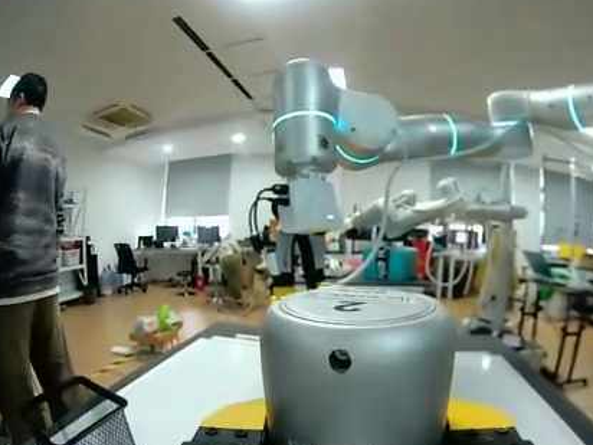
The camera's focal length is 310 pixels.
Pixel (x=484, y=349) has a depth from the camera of 0.47 m.
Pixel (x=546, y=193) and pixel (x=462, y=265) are 1.79 m apart.
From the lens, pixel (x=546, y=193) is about 3.45 m away.
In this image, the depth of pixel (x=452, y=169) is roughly 4.42 m.
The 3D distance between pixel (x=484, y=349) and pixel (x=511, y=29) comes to 2.41 m.
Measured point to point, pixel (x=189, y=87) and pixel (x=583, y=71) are 4.01 m apart.
